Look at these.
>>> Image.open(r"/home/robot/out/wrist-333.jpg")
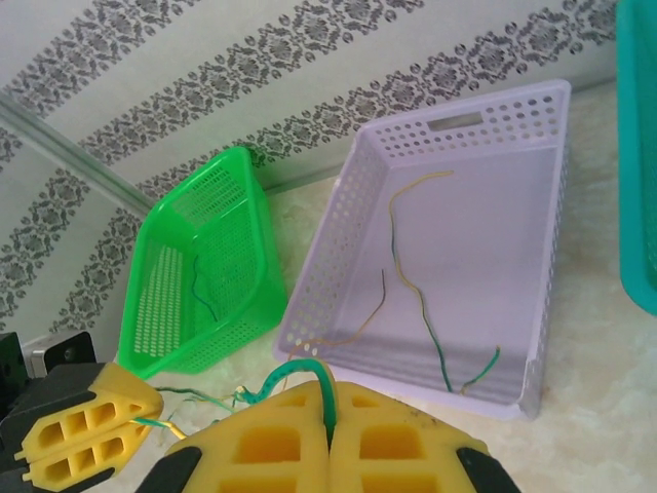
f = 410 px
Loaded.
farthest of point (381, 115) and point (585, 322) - point (381, 115)
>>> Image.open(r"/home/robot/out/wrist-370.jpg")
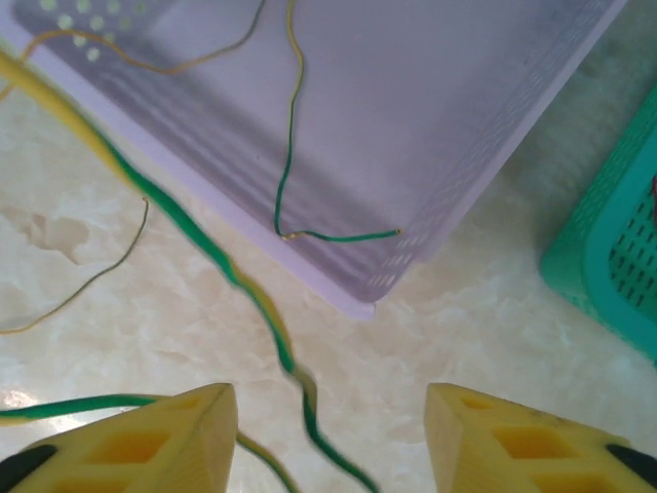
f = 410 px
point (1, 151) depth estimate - 274 millimeters
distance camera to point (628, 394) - 291 millimeters
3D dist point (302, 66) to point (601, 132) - 236 millimeters
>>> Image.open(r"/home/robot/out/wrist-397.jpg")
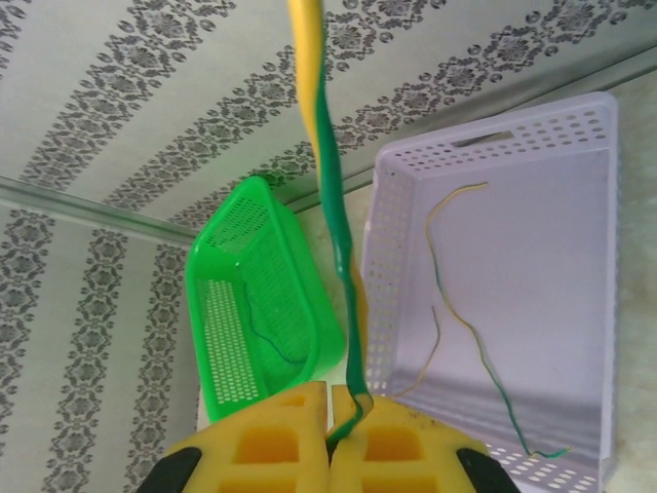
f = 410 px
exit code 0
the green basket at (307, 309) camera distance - 514 millimeters
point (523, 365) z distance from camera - 412 millimeters
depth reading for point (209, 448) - 65 millimeters
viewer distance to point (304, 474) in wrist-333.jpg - 58 millimeters
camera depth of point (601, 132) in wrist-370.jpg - 312 millimeters
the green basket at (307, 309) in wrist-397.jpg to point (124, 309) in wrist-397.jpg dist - 495 millimeters
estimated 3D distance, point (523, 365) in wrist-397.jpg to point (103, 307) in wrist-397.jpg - 747 millimeters
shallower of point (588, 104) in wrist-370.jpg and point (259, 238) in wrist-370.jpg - point (259, 238) in wrist-370.jpg
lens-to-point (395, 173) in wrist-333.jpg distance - 581 millimeters
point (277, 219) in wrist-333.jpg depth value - 691 millimeters
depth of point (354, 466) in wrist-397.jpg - 60 millimeters
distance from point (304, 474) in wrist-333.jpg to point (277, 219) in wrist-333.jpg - 645 millimeters
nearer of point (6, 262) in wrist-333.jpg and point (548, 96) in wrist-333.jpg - point (548, 96) in wrist-333.jpg
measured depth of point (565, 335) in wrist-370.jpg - 292 millimeters
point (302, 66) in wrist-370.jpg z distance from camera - 294 millimeters
